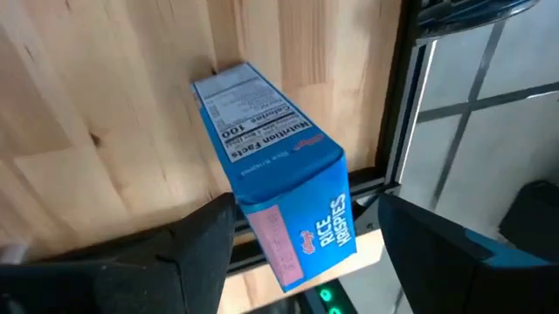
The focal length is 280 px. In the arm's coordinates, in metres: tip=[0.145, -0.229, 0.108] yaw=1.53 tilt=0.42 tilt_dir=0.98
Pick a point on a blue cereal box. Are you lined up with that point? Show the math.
Blue cereal box: at (271, 166)
Going straight down, the gripper lands at: (311, 205)
Gap right in the picture ≈ -0.013 m
Gap up in the picture ≈ 0.014 m
Picture right, in the arm's axes = (cos(yaw), sin(yaw)) = (cos(1.53), sin(1.53)) = (0.041, 0.999)
Picture up, in the arm's axes = (-sin(yaw), cos(yaw)) = (-0.999, 0.041)
Move = gap right * picture right + gap up * picture up = -0.013 * (0.041, 0.999) + 0.014 * (-0.999, 0.041) = (-0.015, -0.012) m
New position = tip + move = (0.145, -0.229) + (-0.015, -0.012) = (0.130, -0.241) m
Length of the move = sqrt((-0.015)^2 + (-0.012)^2) = 0.019 m
Lined up (within 0.02 m)? 0.019 < 0.02, so yes
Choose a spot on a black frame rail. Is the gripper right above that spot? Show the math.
Black frame rail: at (410, 104)
Going straight down, the gripper lands at: (311, 205)
Gap right in the picture ≈ 0.145 m
Gap up in the picture ≈ -0.018 m (measured in the arm's xy plane; from this camera angle, the point appears above the landing spot)
Picture right, in the arm's axes = (cos(yaw), sin(yaw)) = (cos(1.53), sin(1.53)) = (0.041, 0.999)
Picture up, in the arm's axes = (-sin(yaw), cos(yaw)) = (-0.999, 0.041)
Move = gap right * picture right + gap up * picture up = 0.145 * (0.041, 0.999) + (-0.018) * (-0.999, 0.041) = (0.024, 0.144) m
New position = tip + move = (0.145, -0.229) + (0.024, 0.144) = (0.169, -0.085) m
Length of the move = sqrt(0.024^2 + 0.144^2) = 0.146 m
Lined up (within 0.02 m)? 0.146 >= 0.02, so no
